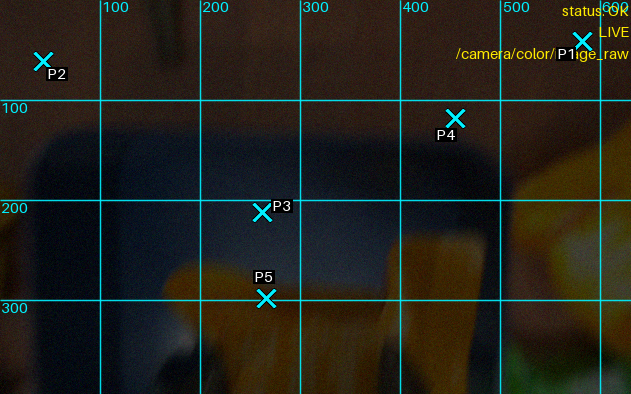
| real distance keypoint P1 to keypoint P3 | 18cm. |
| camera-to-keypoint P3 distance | 18cm. |
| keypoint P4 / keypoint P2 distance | 23cm. |
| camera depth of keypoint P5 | 9cm. |
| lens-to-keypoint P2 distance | 18cm. |
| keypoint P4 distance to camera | 17cm. |
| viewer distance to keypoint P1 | 16cm. |
